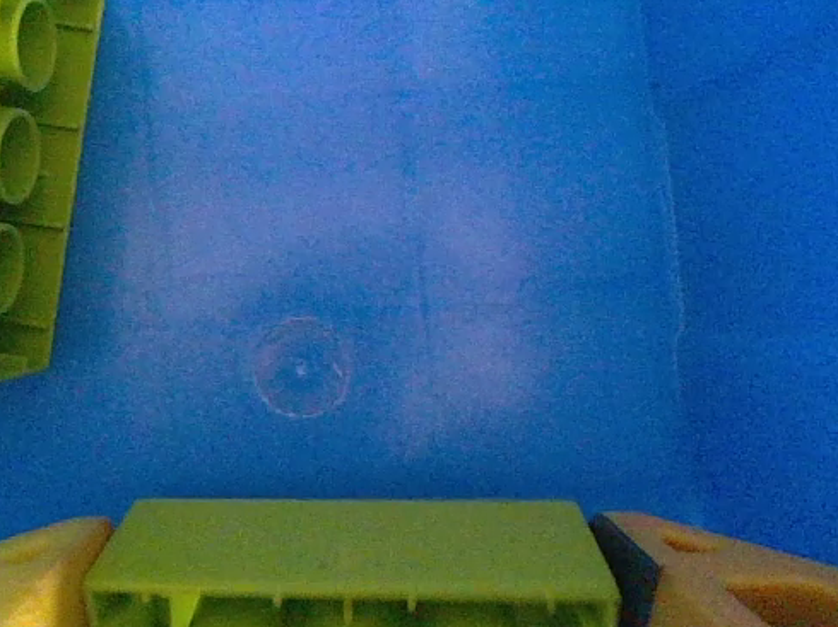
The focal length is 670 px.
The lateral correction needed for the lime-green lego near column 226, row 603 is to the left.
